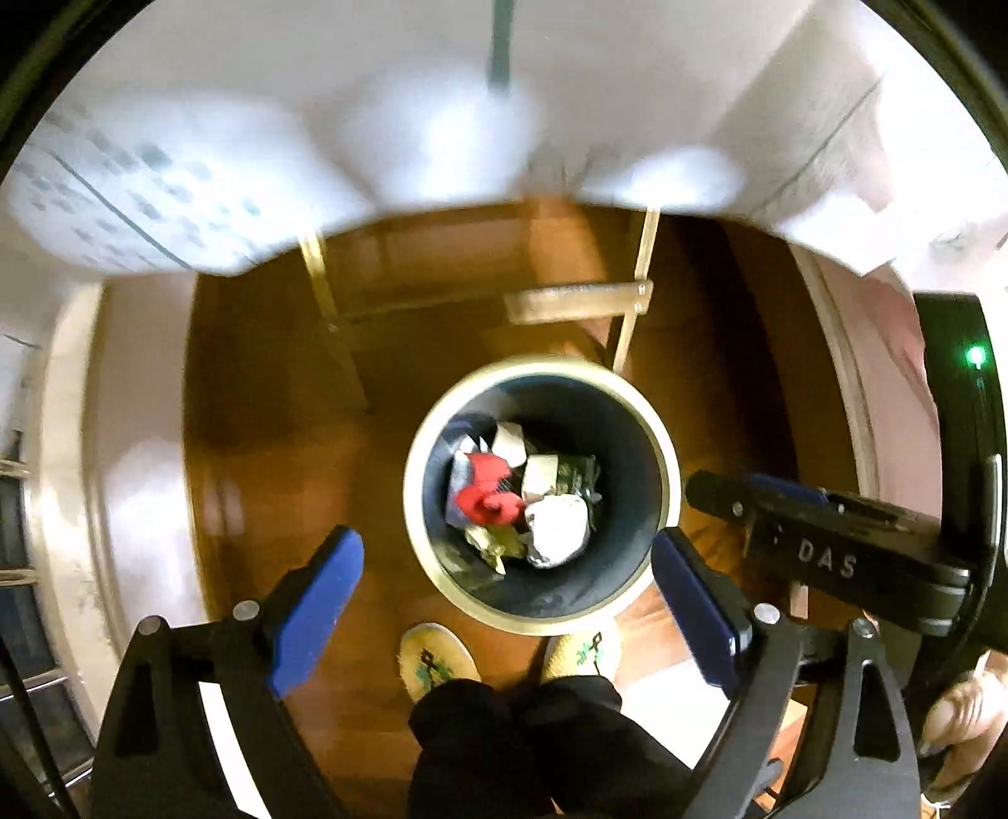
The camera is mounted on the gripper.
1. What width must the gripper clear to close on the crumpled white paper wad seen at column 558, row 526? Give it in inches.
2.6 in
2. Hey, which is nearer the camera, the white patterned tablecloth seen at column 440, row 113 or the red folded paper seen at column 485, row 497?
the white patterned tablecloth
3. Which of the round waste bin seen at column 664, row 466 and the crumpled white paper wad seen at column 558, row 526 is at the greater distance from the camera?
the crumpled white paper wad
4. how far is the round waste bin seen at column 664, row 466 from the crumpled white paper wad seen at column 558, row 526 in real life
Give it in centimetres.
13.1 cm
